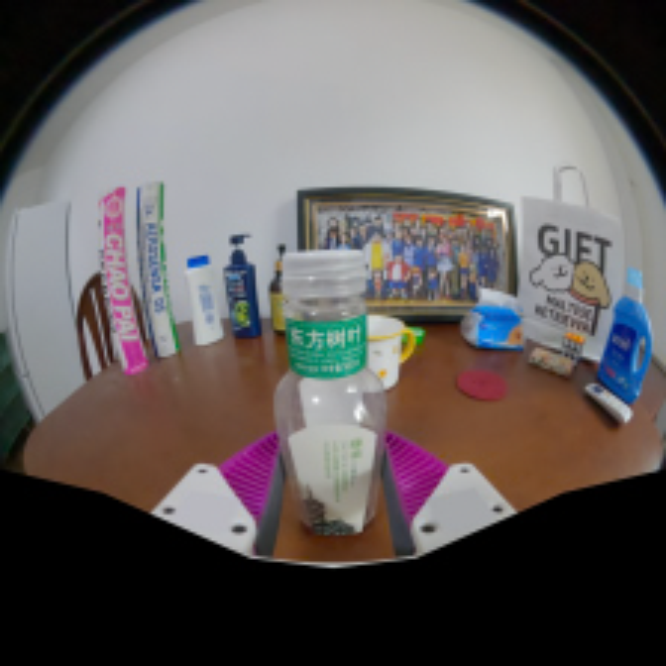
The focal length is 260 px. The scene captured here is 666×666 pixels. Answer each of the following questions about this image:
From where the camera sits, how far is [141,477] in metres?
0.187

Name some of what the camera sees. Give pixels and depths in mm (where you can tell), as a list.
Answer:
- pink box (126, 283): 373 mm
- blue bottle (625, 334)
- pale cup (385, 349): 337 mm
- round red coaster (486, 385): 348 mm
- clear plastic bottle (325, 402)
- wooden table (179, 417): 298 mm

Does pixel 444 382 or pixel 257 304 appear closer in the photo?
pixel 444 382

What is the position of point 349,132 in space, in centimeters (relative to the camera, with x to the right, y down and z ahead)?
(4.1, -56.1, 56.9)

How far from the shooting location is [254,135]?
1.873ft

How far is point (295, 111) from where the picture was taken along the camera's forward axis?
544 mm

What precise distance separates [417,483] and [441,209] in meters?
0.671

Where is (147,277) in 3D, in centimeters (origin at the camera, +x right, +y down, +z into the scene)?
(-38.4, -11.0, 42.0)

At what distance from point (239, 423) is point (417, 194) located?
0.618 m

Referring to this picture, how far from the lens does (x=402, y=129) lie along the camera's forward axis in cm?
55.6

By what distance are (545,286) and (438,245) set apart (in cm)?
29.7

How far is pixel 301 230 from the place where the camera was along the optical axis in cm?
58.7

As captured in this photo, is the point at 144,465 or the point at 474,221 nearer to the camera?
the point at 144,465

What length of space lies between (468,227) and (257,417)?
2.162 feet

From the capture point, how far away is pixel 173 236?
673 mm

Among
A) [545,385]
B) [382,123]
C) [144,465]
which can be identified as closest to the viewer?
[144,465]

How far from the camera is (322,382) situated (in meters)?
0.108

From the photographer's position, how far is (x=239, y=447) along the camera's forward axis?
257 mm
